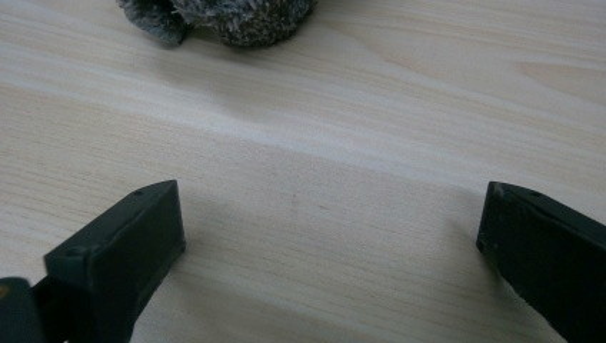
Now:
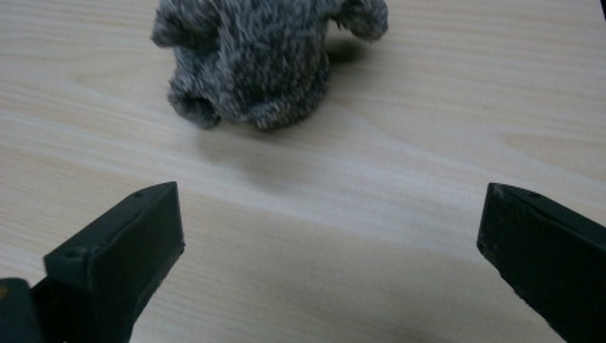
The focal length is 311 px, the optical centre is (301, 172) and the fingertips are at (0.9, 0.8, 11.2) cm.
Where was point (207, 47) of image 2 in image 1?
out of view
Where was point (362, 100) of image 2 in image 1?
[354, 23]
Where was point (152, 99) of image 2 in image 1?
[101, 15]
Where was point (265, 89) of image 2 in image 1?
out of view
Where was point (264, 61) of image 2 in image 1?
out of view
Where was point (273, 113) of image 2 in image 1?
[248, 12]
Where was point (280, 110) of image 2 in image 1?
[257, 10]
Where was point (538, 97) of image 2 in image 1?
[554, 26]
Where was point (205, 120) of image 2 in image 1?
[165, 33]
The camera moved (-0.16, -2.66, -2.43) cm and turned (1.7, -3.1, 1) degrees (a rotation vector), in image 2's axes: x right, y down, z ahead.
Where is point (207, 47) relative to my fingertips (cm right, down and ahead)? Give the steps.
Same point in image 1: out of view, so can't triangulate
Estimated depth ≈ 13.6 cm
Right of the camera = (x − centre x) × depth ÷ focal length = (207 − 301) × 13.6 ÷ 311 = -4.1 cm
Down from the camera = (y − centre y) × depth ÷ focal length = (47 − 172) × 13.6 ÷ 311 = -5.5 cm
Offset = (right, down, depth) − fingertips = (-4.1, -5.5, 13.6) − (0.9, 0.8, 11.2) = (-5.0, -6.3, 2.4) cm
Between the fingers? no
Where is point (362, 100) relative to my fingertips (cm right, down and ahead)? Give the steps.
Same point in image 1: (354, 23)
Lens distortion: small
Corrected for the turn = (354, 23) rotated by (-1.7, 3.1, -1) degrees = (368, 32)
Parallax in y = 32 − 100 = -68 px
Pixels from centre = 32 − 172 = -140 px
Depth = (focal length × move down − pixels from centre × move ahead) ÷ parallax = (311 × (-2.66) − (-140) × (-2.43)) ÷ (-68) = (-827.26 − 340.2) ÷ (-68) = -1167.46 ÷ (-68) = 17.2 cm
Right of the camera = (x − centre x) × depth ÷ focal length = (362 − 301) × 17.2 ÷ 311 = 3.4 cm
Down from the camera = (y − centre y) × depth ÷ focal length = (100 − 172) × 17.2 ÷ 311 = -4.0 cm
Offset = (right, down, depth) − fingertips = (3.4, -4.0, 17.2) − (0.9, 0.8, 11.2) = (2.5, -4.8, 6.0) cm
Between the fingers? no
